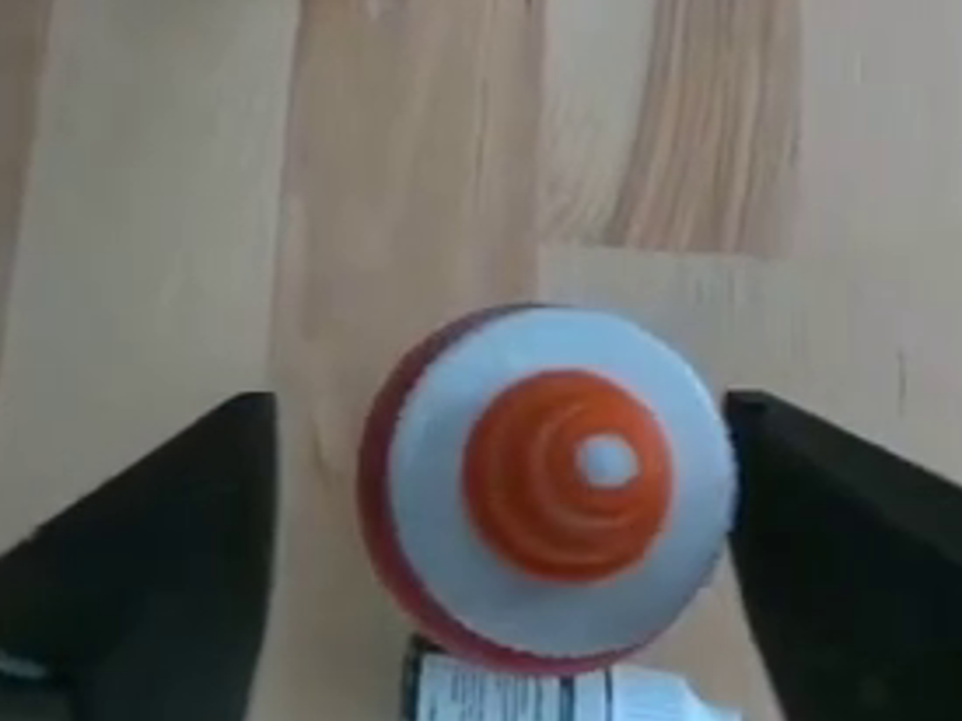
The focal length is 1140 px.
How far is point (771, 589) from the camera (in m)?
0.095
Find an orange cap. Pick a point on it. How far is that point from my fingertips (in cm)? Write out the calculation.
Where the fingertips would meet: at (526, 453), depth ≈ 10.9 cm
Orange cap: at (564, 463), depth ≈ 8.0 cm
Ahead = object depth − fingertip depth = 8.0 − 10.9 = -2.9 cm
Right of the fingertips ≈ 0.0 cm
Down from the fingertips ≈ -0.4 cm
Distance = √(ahead² + right² + down²) = √((-2.9)² + 0.0² + (-0.4)²) = 2.9 cm
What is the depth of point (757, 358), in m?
0.184
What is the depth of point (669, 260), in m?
0.188
